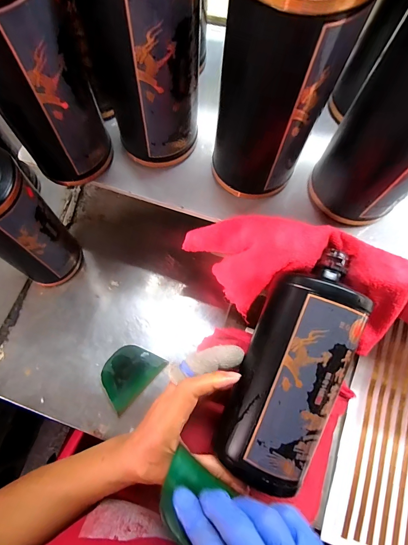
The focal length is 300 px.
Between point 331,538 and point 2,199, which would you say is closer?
point 2,199

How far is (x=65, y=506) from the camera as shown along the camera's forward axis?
0.811ft

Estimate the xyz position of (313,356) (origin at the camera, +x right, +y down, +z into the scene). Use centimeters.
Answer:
(8.0, 6.4, 22.9)

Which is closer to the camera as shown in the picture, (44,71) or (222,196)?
(44,71)

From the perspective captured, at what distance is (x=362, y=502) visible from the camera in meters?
0.321

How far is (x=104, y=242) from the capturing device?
41.3 centimetres

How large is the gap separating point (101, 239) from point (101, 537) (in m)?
0.333

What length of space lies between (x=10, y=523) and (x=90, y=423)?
0.110m

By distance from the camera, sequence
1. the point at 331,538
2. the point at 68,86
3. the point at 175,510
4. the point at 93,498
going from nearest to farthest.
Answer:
the point at 175,510 < the point at 68,86 < the point at 93,498 < the point at 331,538

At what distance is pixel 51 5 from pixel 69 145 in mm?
92

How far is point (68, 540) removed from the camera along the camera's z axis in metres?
0.220

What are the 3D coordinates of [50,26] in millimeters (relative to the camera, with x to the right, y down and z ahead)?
(-98, -153, 193)

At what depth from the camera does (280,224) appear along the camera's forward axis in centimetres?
26.5

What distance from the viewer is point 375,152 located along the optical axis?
250mm

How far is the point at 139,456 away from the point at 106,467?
4.4 centimetres

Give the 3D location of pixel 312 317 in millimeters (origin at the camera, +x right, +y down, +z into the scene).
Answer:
(80, 35, 233)

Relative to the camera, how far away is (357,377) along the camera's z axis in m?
0.367

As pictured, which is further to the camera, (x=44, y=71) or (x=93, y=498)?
(x=93, y=498)

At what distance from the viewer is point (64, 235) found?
1.127 ft

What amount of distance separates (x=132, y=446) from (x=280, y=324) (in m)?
0.174

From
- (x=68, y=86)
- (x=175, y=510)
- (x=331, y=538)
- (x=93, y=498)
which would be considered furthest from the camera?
(x=331, y=538)

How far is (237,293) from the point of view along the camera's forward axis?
319mm

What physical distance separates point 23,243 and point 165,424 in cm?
22.3
